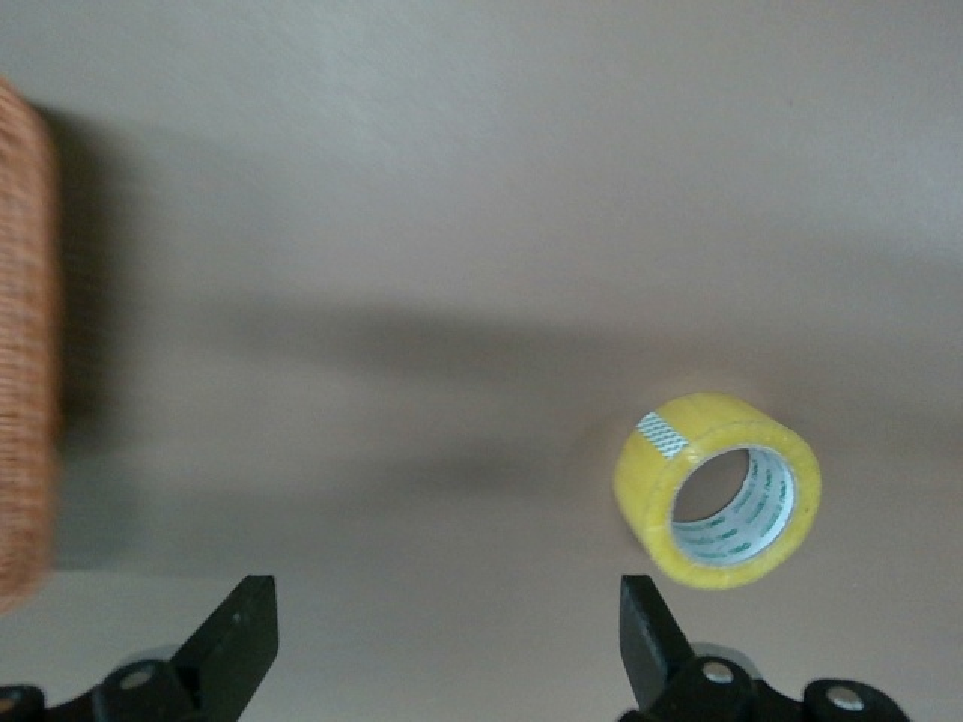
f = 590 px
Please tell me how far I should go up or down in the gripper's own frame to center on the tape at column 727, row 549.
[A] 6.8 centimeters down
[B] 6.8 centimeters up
A
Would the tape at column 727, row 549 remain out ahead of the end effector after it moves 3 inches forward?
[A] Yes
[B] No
A
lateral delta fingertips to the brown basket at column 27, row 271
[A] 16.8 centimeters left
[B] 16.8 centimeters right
A
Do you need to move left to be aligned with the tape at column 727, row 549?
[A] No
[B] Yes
A
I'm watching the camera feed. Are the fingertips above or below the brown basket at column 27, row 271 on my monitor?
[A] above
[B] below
B
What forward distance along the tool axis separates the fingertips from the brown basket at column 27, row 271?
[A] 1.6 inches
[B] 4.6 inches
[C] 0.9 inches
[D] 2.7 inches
D
